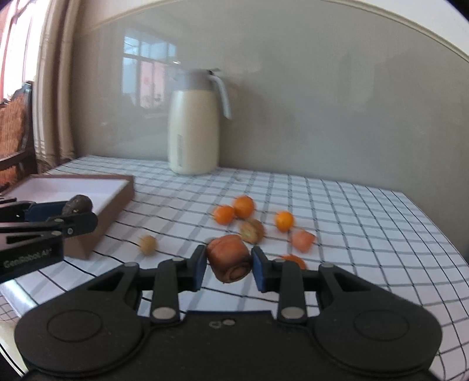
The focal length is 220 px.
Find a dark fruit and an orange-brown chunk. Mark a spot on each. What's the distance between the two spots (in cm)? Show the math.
Dark fruit: pixel (77, 204), depth ≈ 16.9 cm
Orange-brown chunk: pixel (229, 258), depth ≈ 12.9 cm
Difference across the image ≈ 14.5 cm
Depth difference = 16.9 − 12.9 = 4.0 cm
Total distance = √(difference across the image² + depth difference²) = √(14.5² + 4.0²) = 15.0 cm
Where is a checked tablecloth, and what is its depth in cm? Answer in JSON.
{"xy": [366, 222], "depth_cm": 36.9}
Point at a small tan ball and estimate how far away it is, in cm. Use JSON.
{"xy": [148, 243], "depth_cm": 26.8}
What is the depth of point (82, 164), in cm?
63.3
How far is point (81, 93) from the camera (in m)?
0.67
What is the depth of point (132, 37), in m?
0.55
